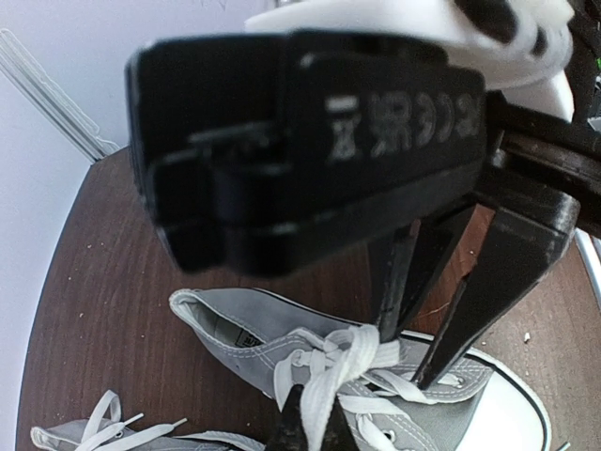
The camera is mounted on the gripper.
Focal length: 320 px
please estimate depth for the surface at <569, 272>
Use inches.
~7.2 inches.
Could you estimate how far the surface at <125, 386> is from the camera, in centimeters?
~25.8 centimeters.
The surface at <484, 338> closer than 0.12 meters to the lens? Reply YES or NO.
NO.
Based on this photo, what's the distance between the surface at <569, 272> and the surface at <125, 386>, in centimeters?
~41.1 centimeters.
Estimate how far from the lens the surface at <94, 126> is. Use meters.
~0.542 meters.
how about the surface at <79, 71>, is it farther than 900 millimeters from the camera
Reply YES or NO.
NO.
